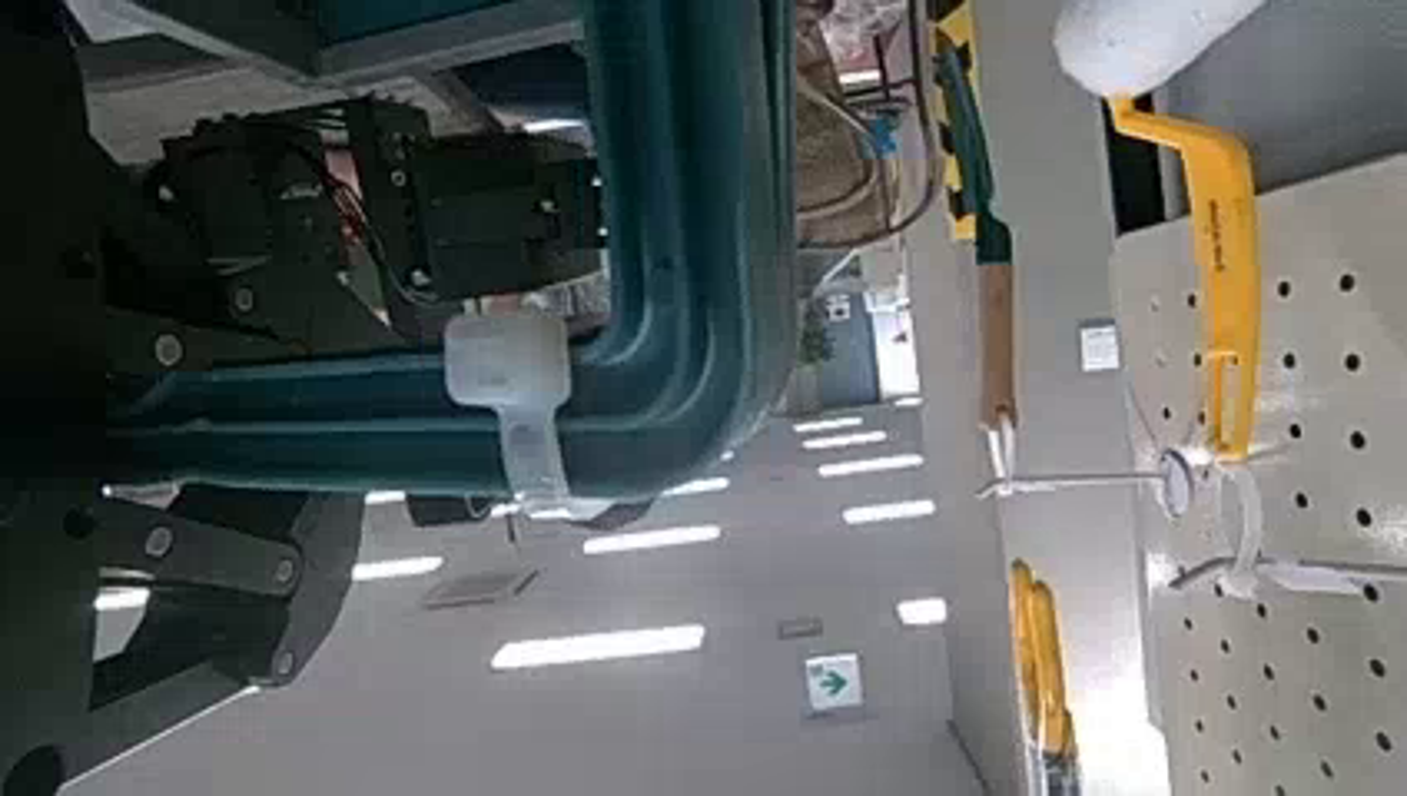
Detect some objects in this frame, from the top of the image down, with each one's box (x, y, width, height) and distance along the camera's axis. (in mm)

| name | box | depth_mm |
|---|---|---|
| yellow handled tool | [1108, 96, 153, 365] | 199 |
| white pegboard | [1112, 156, 295, 640] | 323 |
| green tool wooden handle | [976, 262, 43, 166] | 374 |
| yellow handled tool | [1012, 561, 66, 199] | 364 |

